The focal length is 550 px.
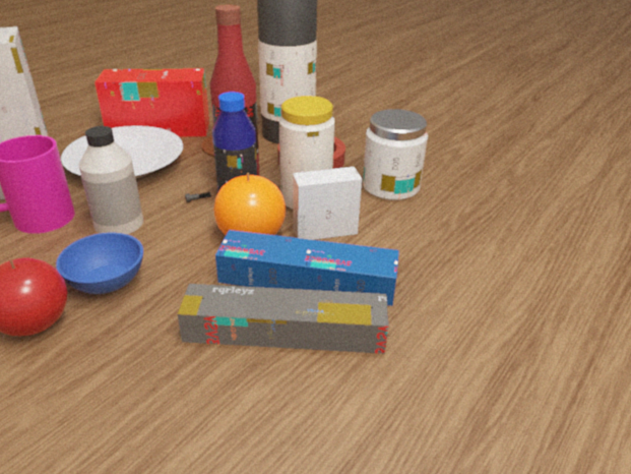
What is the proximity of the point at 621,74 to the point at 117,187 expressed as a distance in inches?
43.04

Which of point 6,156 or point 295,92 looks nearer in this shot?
point 6,156

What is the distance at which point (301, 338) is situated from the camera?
51.1 cm

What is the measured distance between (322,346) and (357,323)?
4.3 cm

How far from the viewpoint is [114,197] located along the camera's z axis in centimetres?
63.6

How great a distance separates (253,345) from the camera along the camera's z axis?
520mm

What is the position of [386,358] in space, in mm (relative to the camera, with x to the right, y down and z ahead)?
(66, 113, 513)

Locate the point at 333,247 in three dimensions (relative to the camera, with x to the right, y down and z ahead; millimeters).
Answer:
(20, 12, 589)

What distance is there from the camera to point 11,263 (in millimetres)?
496

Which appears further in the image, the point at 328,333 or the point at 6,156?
the point at 6,156

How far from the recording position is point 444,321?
0.555 m

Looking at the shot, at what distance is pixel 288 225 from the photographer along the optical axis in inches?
27.26

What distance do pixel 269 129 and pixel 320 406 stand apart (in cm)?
52.4

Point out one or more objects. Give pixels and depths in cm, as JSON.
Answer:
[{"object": "bottle", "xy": [234, 140], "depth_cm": 66.4}, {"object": "mug", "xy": [27, 183], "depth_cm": 62.8}, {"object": "box", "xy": [305, 264], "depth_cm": 56.3}]

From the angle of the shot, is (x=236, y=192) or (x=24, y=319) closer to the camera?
(x=24, y=319)

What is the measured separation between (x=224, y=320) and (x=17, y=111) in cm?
40.8

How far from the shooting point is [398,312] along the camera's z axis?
1.852 ft

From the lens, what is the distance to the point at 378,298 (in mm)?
525
